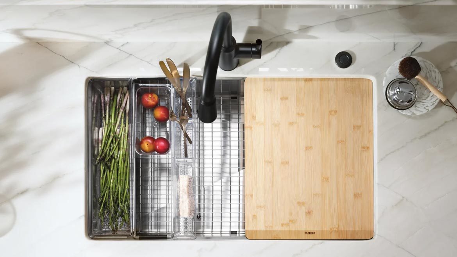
The asparagus bundle measures 87 mm across.
Edge to edge, the clear plastic container @ column 148, row 115 spans 100 mm.
The object referred to as the clear plastic container @ column 148, row 115 is roughly 193 mm long.
The physical width of the bamboo cutting board comes out to 338 mm.
Edge to edge, the metal jar lid spans 82 mm.
